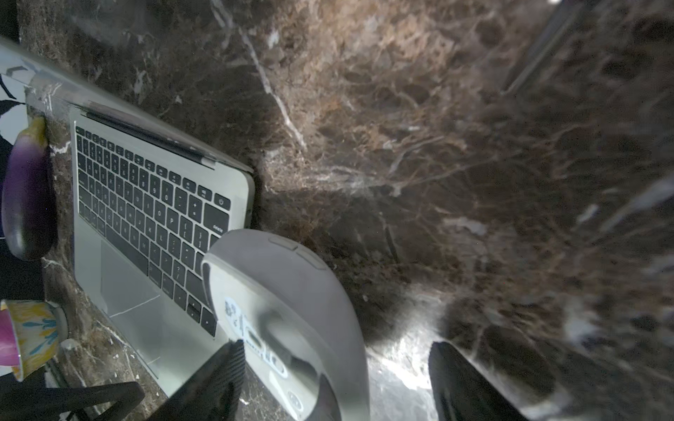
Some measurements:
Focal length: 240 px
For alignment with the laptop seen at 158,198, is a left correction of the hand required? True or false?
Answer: True
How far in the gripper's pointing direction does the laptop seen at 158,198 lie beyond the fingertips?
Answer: 12 centimeters
